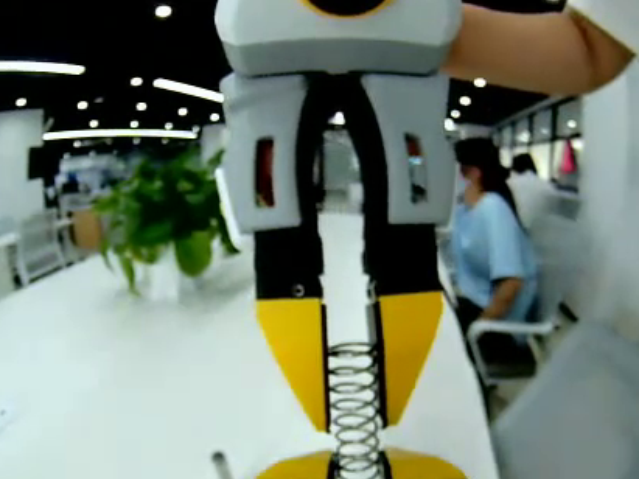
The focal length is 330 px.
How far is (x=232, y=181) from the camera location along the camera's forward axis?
10.9cm

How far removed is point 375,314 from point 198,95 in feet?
19.790

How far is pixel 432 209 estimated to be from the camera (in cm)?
10.5

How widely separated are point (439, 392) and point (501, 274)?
29.84 inches

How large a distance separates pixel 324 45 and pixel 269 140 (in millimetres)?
38

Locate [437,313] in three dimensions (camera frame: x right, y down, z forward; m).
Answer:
(0.038, 0.023, 0.098)

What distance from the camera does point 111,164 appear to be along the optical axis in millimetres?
4855

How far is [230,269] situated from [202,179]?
1.006ft

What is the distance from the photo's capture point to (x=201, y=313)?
56.8 cm

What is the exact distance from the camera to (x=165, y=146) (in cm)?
560.3

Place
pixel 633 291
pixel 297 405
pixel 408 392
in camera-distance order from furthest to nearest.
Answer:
pixel 633 291 > pixel 297 405 > pixel 408 392

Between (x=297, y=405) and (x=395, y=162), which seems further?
(x=297, y=405)

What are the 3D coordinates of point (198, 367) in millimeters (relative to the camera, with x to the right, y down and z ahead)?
(-168, 166, 402)

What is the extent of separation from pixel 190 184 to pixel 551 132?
5030mm

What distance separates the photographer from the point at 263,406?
0.330 m

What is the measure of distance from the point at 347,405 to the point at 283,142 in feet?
0.302

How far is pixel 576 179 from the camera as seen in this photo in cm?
224.8

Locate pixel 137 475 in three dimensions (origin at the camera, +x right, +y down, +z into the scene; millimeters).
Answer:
(-180, 206, 216)

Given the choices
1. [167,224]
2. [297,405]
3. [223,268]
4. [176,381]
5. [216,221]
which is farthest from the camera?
[223,268]

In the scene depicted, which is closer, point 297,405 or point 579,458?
point 579,458

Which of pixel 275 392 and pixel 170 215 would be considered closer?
pixel 275 392

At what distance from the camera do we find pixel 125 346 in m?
0.447

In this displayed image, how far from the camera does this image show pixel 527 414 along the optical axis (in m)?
0.238
